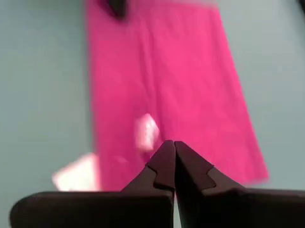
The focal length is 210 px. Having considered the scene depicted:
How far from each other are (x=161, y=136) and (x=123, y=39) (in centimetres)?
11.6

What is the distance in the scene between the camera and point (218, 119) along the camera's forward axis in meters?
0.23

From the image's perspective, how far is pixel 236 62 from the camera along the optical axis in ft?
0.87

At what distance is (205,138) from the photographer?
0.22 meters

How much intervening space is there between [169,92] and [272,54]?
175 millimetres

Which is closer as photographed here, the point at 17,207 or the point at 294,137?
the point at 17,207

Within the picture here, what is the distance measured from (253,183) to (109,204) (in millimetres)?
225

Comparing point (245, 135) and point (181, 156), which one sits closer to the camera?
point (181, 156)

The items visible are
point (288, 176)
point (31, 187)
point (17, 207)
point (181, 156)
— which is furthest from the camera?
point (288, 176)

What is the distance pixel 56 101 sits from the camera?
19.0cm

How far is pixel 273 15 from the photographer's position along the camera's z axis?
31.7 centimetres

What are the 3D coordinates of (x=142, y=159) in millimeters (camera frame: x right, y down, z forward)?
(-10, 43, 196)

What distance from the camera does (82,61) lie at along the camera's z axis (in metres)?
0.21

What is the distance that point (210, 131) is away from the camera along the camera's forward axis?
0.23 metres

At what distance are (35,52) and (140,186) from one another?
7.62 inches

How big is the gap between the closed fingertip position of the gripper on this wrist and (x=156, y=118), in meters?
0.10

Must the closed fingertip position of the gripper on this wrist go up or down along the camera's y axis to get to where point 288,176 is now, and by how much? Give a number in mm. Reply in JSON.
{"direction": "down", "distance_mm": 52}

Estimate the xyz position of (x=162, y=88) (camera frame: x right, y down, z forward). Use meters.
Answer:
(0.011, -0.028, 0.225)

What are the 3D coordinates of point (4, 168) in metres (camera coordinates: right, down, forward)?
(-0.118, 0.044, 0.162)

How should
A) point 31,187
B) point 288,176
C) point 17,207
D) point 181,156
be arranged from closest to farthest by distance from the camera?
point 17,207 → point 181,156 → point 31,187 → point 288,176

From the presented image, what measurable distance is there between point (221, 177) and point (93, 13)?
22.8 cm

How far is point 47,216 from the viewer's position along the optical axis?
0.115ft

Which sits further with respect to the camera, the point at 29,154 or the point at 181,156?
the point at 29,154

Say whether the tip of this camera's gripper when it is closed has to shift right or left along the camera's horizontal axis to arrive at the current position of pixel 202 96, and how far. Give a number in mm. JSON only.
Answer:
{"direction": "right", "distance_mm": 48}

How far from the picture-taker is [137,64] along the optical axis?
0.740 feet

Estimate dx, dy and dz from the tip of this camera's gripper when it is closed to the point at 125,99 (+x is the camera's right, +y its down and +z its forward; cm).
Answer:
(-3.7, -3.3, 10.1)

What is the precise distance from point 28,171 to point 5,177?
0.02 meters
